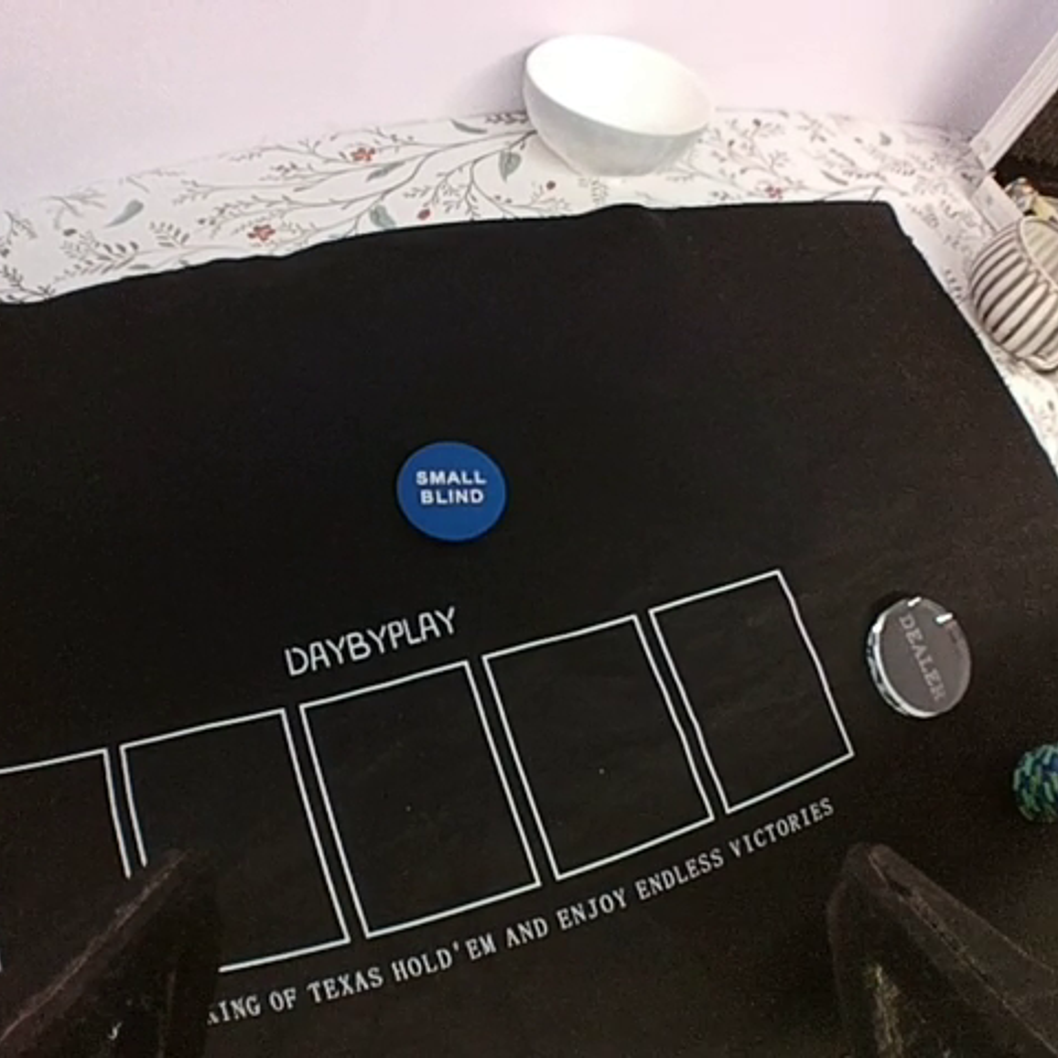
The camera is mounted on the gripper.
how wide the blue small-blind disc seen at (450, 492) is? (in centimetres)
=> 4.8 centimetres
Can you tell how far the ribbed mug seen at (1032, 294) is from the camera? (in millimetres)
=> 399 millimetres
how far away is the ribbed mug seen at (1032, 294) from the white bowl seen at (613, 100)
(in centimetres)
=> 30.6 centimetres
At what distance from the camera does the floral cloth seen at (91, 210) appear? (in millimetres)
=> 385 millimetres
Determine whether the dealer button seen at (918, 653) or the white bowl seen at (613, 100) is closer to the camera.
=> the dealer button
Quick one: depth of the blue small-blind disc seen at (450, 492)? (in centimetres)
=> 33.5 centimetres
